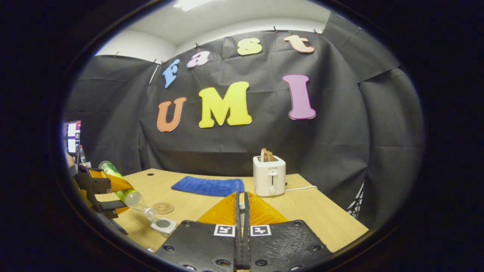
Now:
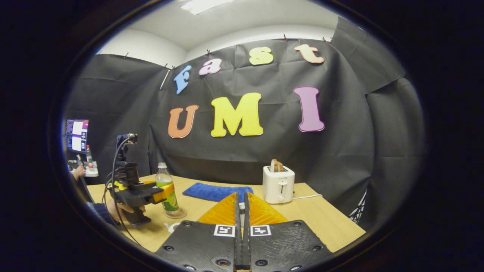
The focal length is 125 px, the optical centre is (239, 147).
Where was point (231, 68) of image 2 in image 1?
[219, 59]
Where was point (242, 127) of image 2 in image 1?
[230, 116]
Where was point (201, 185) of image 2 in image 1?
[190, 178]
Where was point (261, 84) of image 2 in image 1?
[250, 73]
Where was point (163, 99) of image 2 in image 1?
[151, 94]
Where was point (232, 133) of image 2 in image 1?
[220, 123]
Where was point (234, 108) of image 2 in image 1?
[222, 97]
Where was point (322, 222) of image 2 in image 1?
[318, 216]
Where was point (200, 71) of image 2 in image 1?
[188, 64]
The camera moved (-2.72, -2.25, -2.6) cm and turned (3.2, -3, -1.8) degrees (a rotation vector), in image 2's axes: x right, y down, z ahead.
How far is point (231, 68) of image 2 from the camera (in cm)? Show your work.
In image 1: (219, 59)
Lens distortion: too large to triangulate
Estimated depth ≈ 77.6 cm
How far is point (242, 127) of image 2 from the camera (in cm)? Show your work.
In image 1: (230, 116)
Lens distortion: too large to triangulate
Estimated depth ≈ 71.4 cm
